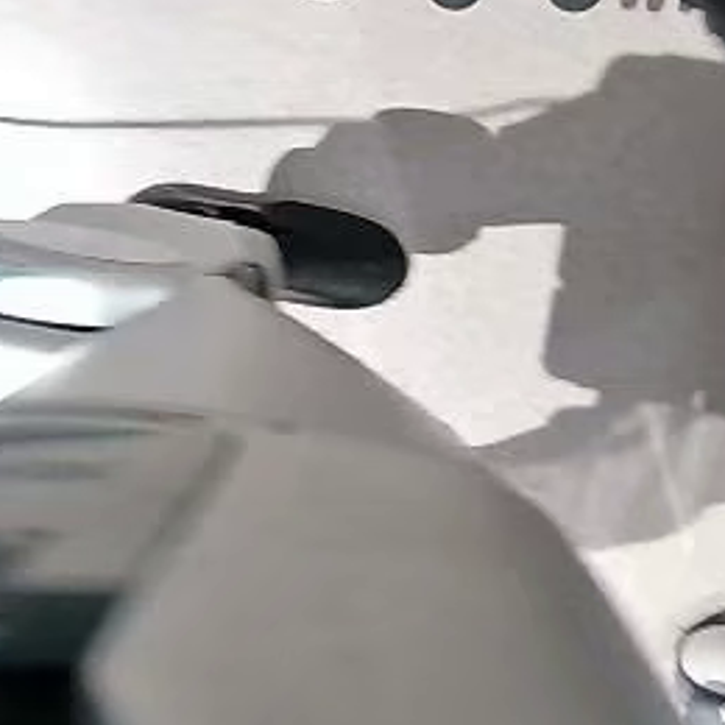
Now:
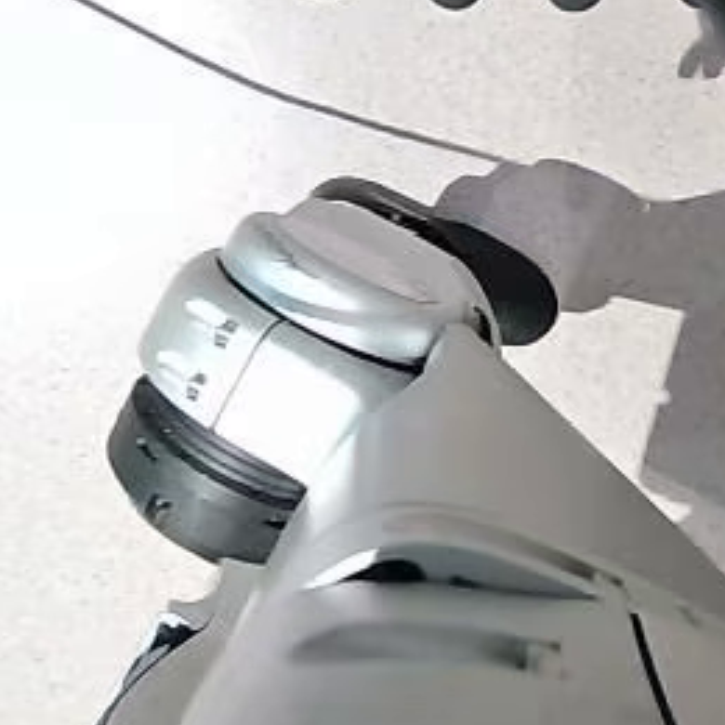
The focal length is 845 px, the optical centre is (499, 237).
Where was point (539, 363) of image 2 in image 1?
[398, 318]
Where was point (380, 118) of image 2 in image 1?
[170, 117]
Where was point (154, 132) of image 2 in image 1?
out of view
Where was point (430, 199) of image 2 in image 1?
[248, 184]
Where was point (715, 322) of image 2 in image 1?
[562, 225]
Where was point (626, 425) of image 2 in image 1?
[507, 347]
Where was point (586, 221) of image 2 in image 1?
[412, 164]
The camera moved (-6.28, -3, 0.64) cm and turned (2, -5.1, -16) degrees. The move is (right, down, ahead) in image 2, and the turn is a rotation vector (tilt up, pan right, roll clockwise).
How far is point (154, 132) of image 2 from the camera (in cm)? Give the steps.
Match in image 1: out of view, so can't triangulate
Estimated depth ≈ 60.7 cm
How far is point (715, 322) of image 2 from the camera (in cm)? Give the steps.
Match in image 1: (562, 225)
Lens distortion: small
Without the rotation = (562, 225) rotated by (-2, 5.1, 16) degrees = (634, 283)
Disparity in x = 634 − 715 = -81 px
Pixels from centre = 634 − 499 = 135 px
Depth = (focal length × move right − pixels from centre × move ahead) ÷ disparity = (845 × (-6.28) − 135 × 0.64) ÷ (-81) = (-5306.6 − 86.4) ÷ (-81) = -5393 ÷ (-81) = 66.6 cm
